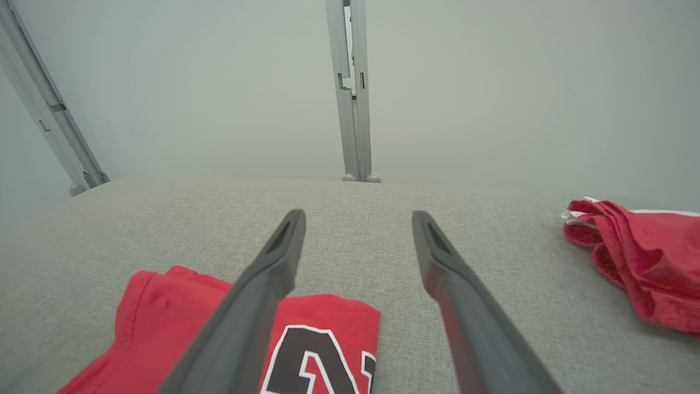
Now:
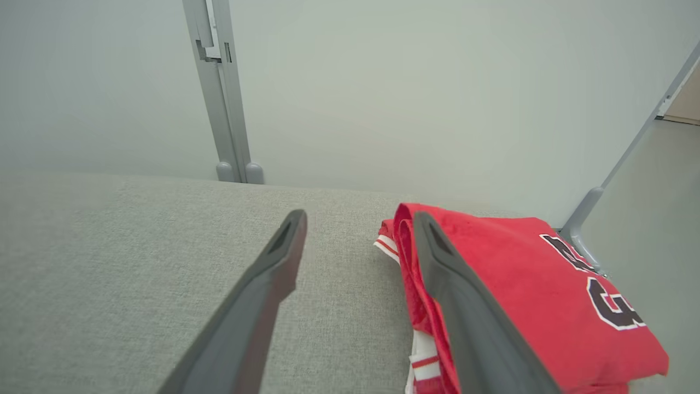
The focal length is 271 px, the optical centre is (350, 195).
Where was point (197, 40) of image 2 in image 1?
[338, 73]
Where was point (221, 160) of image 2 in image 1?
[346, 172]
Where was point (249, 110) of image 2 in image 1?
[374, 128]
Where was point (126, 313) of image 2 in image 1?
[336, 261]
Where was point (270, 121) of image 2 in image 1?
[392, 136]
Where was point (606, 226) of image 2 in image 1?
out of view
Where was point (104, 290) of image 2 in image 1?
[315, 246]
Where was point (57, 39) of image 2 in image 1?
[236, 82]
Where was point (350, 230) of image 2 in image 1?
[499, 216]
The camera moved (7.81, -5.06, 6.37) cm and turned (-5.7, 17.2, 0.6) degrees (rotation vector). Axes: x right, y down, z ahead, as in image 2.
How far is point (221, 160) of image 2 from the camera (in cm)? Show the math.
Match in image 1: (346, 172)
Lens distortion: small
With the camera's turn undone = (346, 172) rotated by (5.7, -17.2, -0.6) degrees = (261, 143)
Shift in x = 261 - 221 = 40 px
Pixels from centre = 261 - 350 = -89 px
Depth = (focal length · move right - pixels from centre · move ahead) / shift = (271 · 7.81 - (-89) · 6.37) / 40 = (2116.51 - (-566.93)) / 40 = 2683.44 / 40 = 67.1 cm
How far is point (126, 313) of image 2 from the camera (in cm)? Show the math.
Match in image 1: (336, 261)
Lens distortion: too large to triangulate
Depth by eye ≈ 20.3 cm
